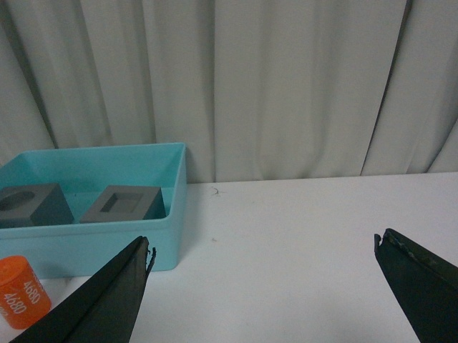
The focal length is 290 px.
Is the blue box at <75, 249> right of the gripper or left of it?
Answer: I'd say left.
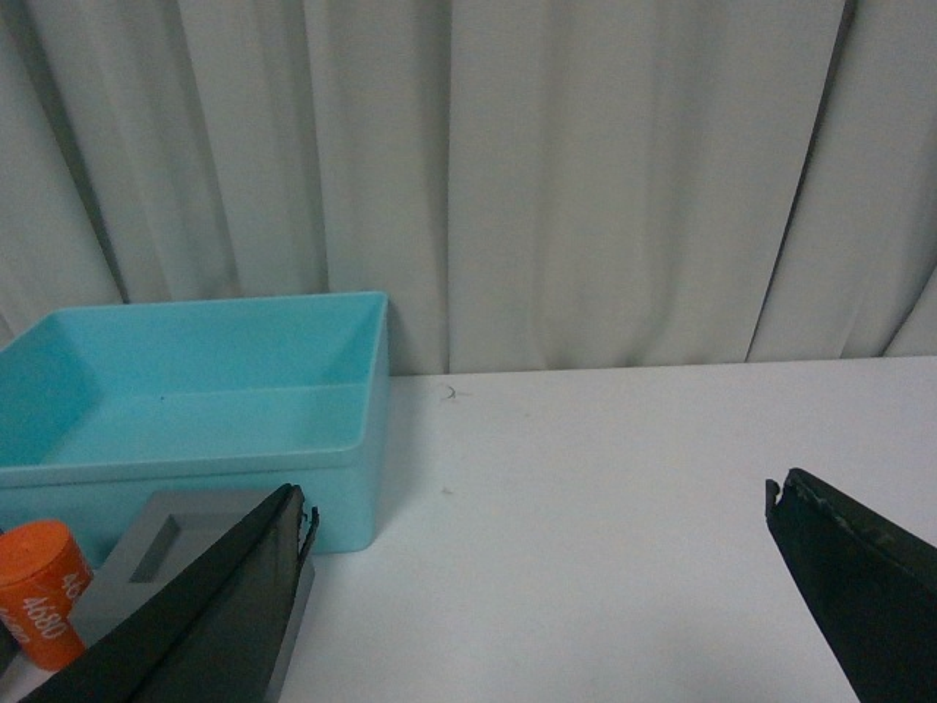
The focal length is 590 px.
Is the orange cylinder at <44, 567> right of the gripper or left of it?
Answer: I'd say left.
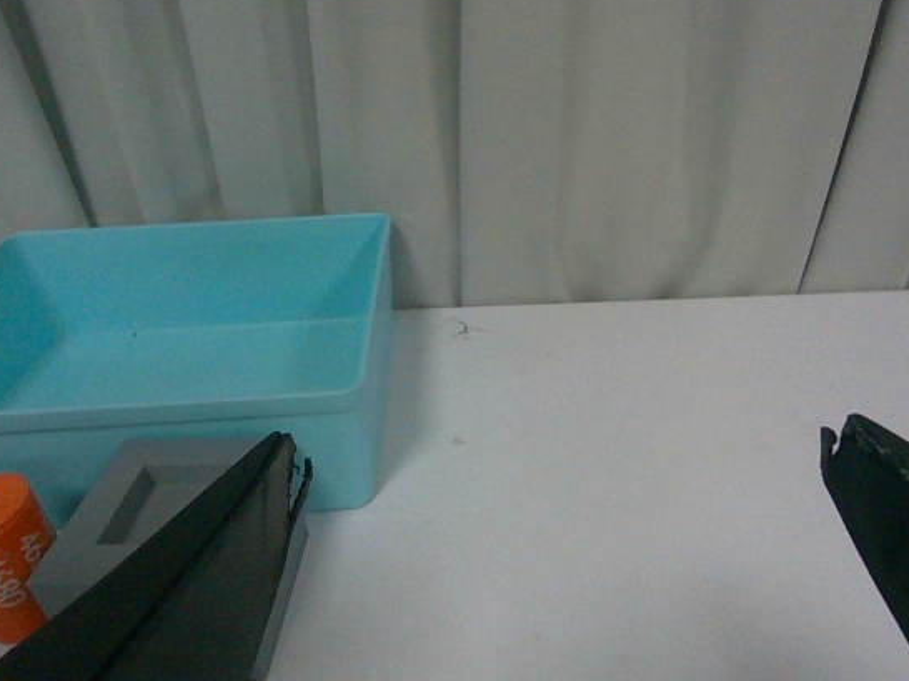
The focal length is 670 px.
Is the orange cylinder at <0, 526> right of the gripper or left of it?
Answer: I'd say left.
